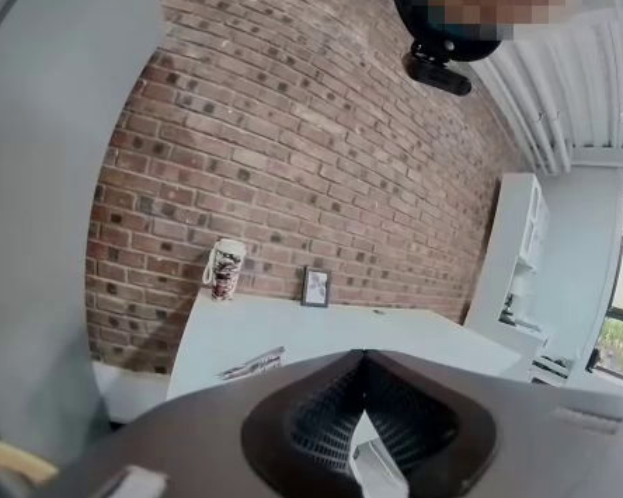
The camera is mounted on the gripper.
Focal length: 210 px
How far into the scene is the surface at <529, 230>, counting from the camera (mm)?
1031 mm

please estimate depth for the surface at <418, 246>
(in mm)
1017 mm

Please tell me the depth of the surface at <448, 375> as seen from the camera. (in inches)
2.4 in

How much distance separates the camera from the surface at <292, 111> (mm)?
682 mm

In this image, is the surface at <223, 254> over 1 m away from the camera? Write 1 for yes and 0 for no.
0

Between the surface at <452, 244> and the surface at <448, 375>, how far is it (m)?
1.349 m

